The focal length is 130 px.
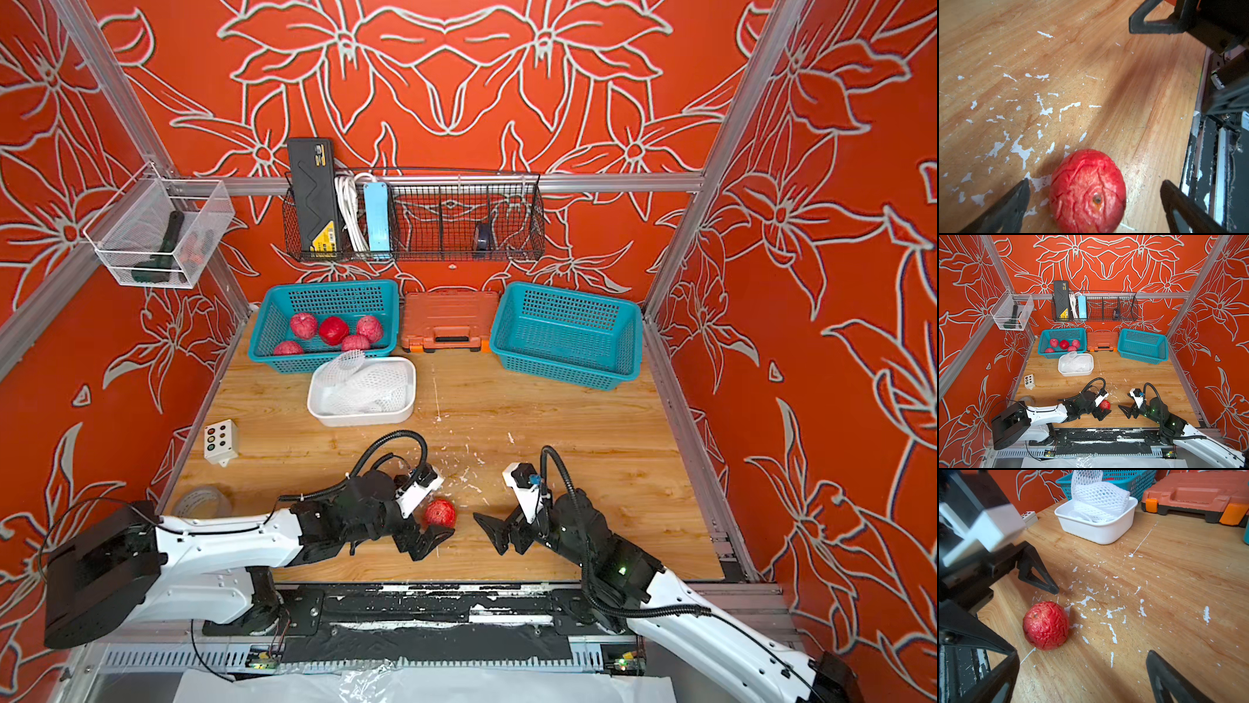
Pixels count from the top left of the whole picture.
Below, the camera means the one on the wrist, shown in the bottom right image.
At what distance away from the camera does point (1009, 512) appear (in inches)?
4.33

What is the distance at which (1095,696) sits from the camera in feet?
0.542

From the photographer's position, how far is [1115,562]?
31.5cm

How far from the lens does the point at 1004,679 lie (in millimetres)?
75

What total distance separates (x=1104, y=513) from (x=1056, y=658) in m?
0.323

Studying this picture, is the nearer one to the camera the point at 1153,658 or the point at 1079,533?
the point at 1153,658

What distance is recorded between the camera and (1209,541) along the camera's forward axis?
12.37 inches

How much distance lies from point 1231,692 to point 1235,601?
0.417 ft

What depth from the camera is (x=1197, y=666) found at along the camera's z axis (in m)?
0.174

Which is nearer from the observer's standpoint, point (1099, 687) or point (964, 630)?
point (964, 630)

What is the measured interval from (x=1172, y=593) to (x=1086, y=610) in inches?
6.12

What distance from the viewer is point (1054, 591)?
0.208 metres

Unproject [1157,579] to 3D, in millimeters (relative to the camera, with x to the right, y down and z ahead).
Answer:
(123, -12, 265)

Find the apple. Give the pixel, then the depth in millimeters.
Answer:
[1046,625], 168 millimeters

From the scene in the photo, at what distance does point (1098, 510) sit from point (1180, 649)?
322mm

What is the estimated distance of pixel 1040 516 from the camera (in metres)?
0.592

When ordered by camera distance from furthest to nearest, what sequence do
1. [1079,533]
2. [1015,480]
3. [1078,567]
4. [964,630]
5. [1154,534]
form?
[1015,480]
[1079,533]
[1154,534]
[1078,567]
[964,630]

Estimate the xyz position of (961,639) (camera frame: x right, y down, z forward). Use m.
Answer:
(-0.135, 0.050, 0.122)
